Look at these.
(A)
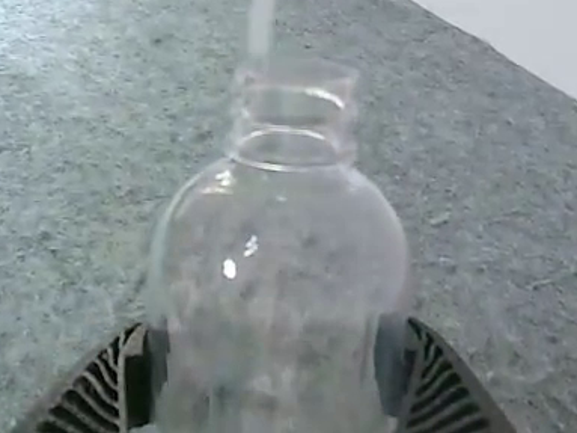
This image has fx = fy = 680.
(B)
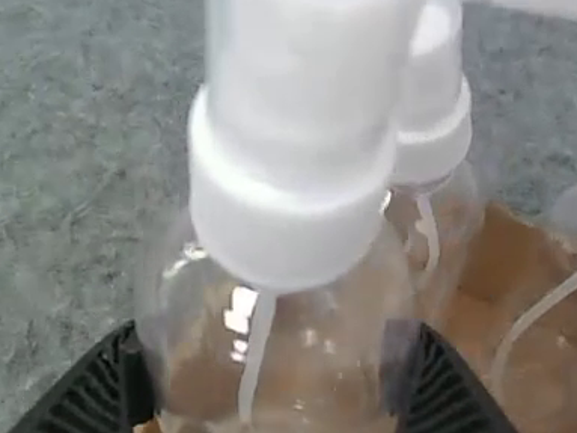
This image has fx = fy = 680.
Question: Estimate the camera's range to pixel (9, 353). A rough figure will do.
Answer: ~237 millimeters.

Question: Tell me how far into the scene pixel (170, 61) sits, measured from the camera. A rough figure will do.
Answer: ~315 millimeters.

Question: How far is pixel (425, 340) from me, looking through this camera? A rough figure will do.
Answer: ~118 millimeters.

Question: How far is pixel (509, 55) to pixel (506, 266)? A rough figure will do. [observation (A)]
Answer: ~248 millimeters.

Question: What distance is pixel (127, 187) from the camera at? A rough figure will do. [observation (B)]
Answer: ~274 millimeters.

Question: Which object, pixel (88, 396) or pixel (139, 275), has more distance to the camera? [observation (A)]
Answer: Pixel (139, 275).

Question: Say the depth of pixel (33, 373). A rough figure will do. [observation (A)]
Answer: ~297 millimeters.

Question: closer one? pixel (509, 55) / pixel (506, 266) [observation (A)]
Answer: Pixel (506, 266).

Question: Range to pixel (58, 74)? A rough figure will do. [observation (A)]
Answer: ~438 millimeters.

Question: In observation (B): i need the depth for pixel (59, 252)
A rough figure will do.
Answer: ~258 millimeters.

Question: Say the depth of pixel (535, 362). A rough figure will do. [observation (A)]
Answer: ~359 millimeters.

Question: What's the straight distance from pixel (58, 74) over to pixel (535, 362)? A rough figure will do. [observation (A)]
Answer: ~335 millimeters.

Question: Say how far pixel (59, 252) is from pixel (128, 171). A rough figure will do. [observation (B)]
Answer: ~43 millimeters.

